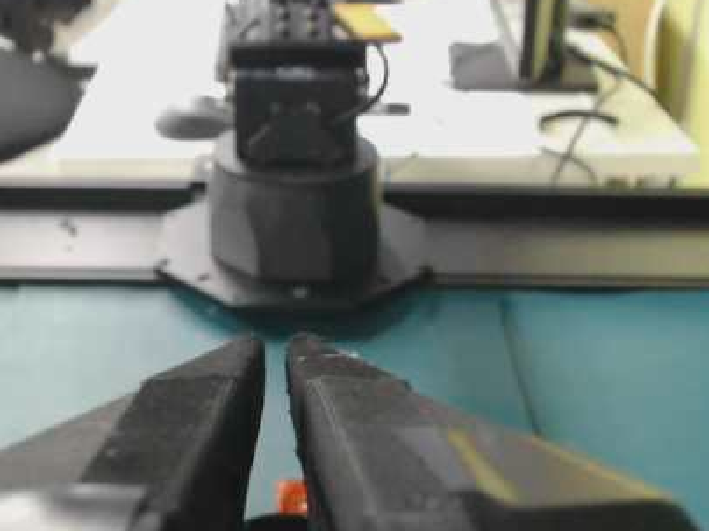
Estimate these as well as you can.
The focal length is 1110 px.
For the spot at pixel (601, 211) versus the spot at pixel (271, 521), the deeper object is the spot at pixel (601, 211).
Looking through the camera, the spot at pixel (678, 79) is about 2054 mm away.
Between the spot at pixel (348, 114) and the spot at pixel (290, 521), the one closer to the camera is the spot at pixel (290, 521).
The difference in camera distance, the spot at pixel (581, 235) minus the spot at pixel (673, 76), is -1154 mm.
